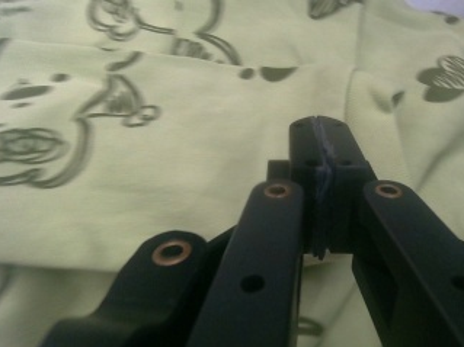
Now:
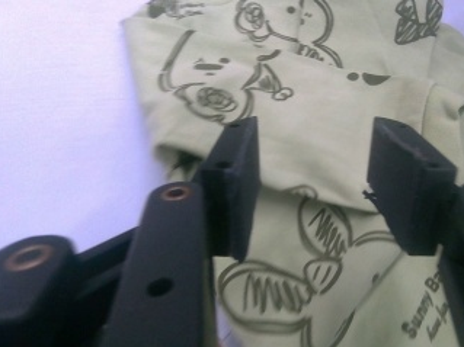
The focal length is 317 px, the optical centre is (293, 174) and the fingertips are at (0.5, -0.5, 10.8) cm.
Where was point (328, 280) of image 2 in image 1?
out of view
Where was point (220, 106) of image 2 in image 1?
[32, 156]
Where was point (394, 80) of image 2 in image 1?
[304, 70]
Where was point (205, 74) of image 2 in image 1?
[16, 106]
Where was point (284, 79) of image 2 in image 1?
[148, 93]
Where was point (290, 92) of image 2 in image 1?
[154, 111]
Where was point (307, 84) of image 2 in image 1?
[180, 96]
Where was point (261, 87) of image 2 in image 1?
[107, 111]
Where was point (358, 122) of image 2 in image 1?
[254, 137]
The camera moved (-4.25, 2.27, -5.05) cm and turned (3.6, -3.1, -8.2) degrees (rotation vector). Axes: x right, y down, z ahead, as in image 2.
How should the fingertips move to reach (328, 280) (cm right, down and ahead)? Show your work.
In image 1: out of view, so can't triangulate
Estimated depth ~ 12.8 cm
Right of the camera = (x - centre x) * depth / focal length = (328 - 293) * 12.8 / 317 = 1.4 cm
Down from the camera = (y - centre y) * depth / focal length = (280 - 174) * 12.8 / 317 = 4.3 cm
From the fingertips = (right, down, depth) - fingertips = (1.4, 4.3, 12.8) - (0.5, -0.5, 10.8) = (0.9, 4.8, 2.0) cm
Would the fingertips close on that exact spot? no
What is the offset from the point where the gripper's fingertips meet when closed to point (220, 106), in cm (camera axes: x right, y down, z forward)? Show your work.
In image 1: (32, 156)
Lens distortion: small
With the camera's turn undone = (32, 156) rotated by (-3.6, 3.1, 8.2) degrees = (64, 142)
Shift in x = 64 - 220 = -156 px
Pixels from centre = 64 - 293 = -229 px
Depth = (focal length * move right - pixels from centre * move ahead) / shift = (317 * (-4.25) - (-229) * (-5.05)) / (-156) = (-1347.25 - 1156.45) / (-156) = -2503.7 / (-156) = 16.0 cm
Right of the camera = (x - centre x) * depth / focal length = (220 - 293) * 16.0 / 317 = -3.7 cm
Down from the camera = (y - centre y) * depth / focal length = (106 - 174) * 16.0 / 317 = -3.4 cm
From the fingertips = (right, down, depth) - fingertips = (-3.7, -3.4, 16.0) - (0.5, -0.5, 10.8) = (-4.2, -2.9, 5.2) cm
Would the fingertips close on that exact spot? no
